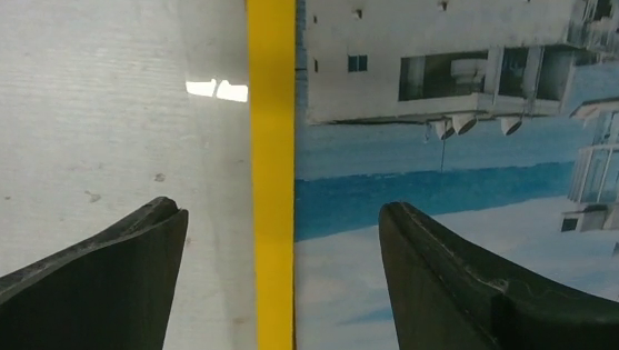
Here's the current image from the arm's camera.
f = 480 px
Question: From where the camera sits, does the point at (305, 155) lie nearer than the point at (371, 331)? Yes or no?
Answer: yes

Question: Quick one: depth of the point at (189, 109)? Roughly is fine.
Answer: 24 cm

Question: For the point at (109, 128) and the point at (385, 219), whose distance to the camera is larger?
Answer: the point at (109, 128)

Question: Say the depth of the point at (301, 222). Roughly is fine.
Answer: 27 cm

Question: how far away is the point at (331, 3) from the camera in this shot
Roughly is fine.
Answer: 22 cm

